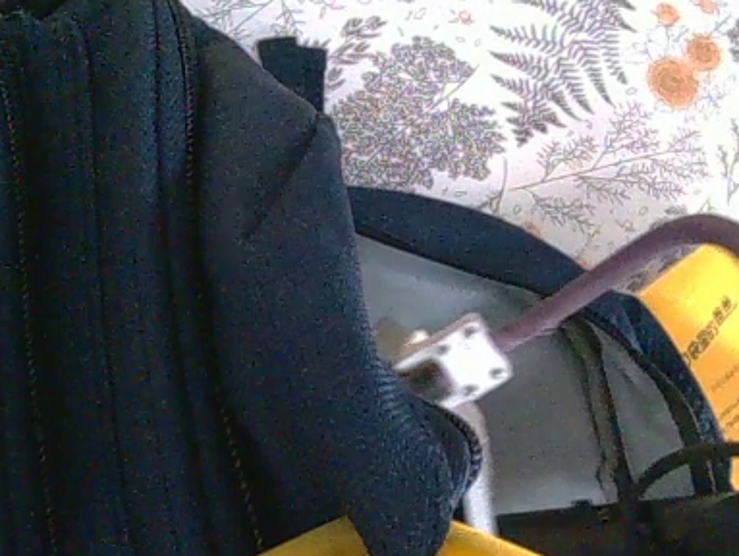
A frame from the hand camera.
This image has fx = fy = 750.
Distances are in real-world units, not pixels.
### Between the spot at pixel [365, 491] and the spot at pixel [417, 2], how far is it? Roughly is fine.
48 cm

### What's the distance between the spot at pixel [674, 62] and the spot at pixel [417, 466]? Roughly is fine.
54 cm

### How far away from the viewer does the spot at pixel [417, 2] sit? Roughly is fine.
51 cm

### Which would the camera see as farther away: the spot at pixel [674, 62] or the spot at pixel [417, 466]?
The spot at pixel [674, 62]

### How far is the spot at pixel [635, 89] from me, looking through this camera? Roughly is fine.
53 cm

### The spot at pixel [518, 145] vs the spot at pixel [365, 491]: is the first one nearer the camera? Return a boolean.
False

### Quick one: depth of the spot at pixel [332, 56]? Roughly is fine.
48 cm

